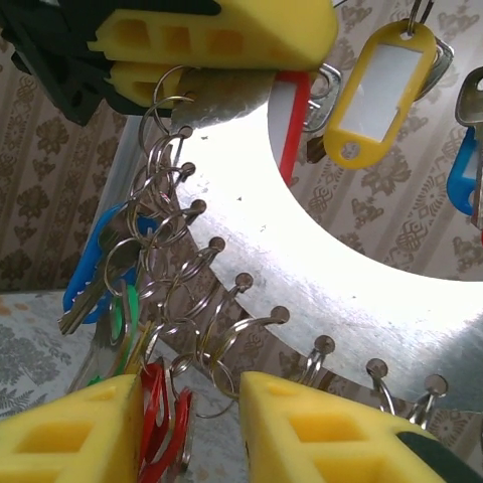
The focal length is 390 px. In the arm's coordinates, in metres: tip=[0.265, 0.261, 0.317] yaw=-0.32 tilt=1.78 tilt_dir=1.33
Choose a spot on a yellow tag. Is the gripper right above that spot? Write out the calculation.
Yellow tag: at (380, 86)
Going straight down, the gripper lands at: (176, 429)
Gap right in the image ≈ 0.030 m
Gap up in the image ≈ 0.045 m
Image right, in the arm's axes = (cos(yaw), sin(yaw)) = (cos(-0.32), sin(-0.32)) = (0.949, -0.315)
Image up, in the arm's axes = (-sin(yaw), cos(yaw)) = (0.315, 0.949)
Move = gap right * image right + gap up * image up = 0.030 * (0.949, -0.315) + 0.045 * (0.315, 0.949) = (0.043, 0.033) m
Goal = tip + move = (0.265, 0.261) + (0.043, 0.033) = (0.308, 0.294) m
Distance to move = sqrt(0.043^2 + 0.033^2) = 0.054 m
Lined up (within 0.02 m)? 0.054 >= 0.02, so no
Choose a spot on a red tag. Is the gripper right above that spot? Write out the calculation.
Red tag: at (162, 428)
Going straight down, the gripper lands at: (176, 429)
Gap right in the image ≈ -0.003 m
Gap up in the image ≈ 0.000 m
Image right, in the arm's axes = (cos(yaw), sin(yaw)) = (cos(-0.32), sin(-0.32)) = (0.949, -0.315)
Image up, in the arm's axes = (-sin(yaw), cos(yaw)) = (0.315, 0.949)
Move = gap right * image right + gap up * image up = -0.003 * (0.949, -0.315) + 0.000 * (0.315, 0.949) = (-0.003, 0.001) m
Goal = tip + move = (0.265, 0.261) + (-0.003, 0.001) = (0.262, 0.262) m
Distance to move = sqrt((-0.003)^2 + 0.001^2) = 0.003 m
Lined up (within 0.02 m)? 0.003 < 0.02, so yes
